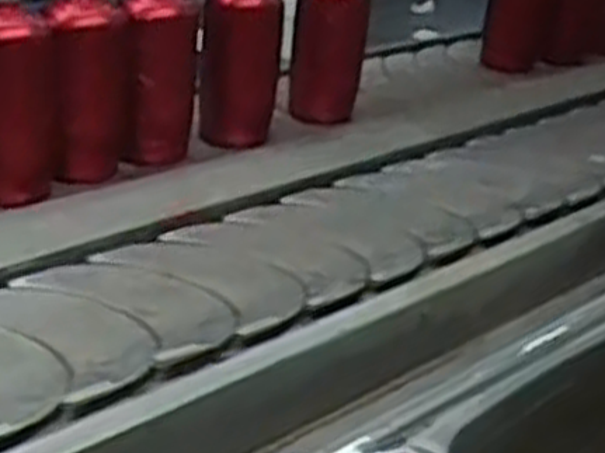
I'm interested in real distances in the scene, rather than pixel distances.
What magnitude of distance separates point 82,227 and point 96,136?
135 mm

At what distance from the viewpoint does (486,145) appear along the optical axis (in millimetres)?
1316

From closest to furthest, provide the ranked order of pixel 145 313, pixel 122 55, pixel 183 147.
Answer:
1. pixel 145 313
2. pixel 122 55
3. pixel 183 147

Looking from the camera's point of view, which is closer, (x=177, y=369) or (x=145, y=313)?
(x=177, y=369)

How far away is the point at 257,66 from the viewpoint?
127.4cm

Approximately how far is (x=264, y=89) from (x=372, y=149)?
14.7 cm

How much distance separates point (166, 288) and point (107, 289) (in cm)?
4.6

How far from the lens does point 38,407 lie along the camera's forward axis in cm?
67.0

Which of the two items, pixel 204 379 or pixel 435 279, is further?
pixel 435 279

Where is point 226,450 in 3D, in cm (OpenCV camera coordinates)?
(-5.0, 15.0, 74.7)

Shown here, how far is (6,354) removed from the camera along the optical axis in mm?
743

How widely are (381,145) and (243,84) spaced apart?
168 millimetres

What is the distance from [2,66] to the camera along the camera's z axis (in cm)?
98.3

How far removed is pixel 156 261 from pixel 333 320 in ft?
0.528

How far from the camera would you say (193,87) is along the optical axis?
1212 mm

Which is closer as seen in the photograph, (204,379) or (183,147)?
(204,379)

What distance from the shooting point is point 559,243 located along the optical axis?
100.6 centimetres

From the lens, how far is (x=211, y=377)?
0.734 m

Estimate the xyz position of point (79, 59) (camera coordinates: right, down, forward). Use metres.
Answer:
(-0.208, -0.156, 1.038)

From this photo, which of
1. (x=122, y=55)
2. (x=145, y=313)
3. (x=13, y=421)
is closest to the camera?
(x=13, y=421)

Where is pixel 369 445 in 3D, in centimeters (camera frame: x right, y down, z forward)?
(4.3, 14.0, 72.6)

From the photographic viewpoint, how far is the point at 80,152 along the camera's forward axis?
107.9 centimetres

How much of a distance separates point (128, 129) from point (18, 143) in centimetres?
15.5
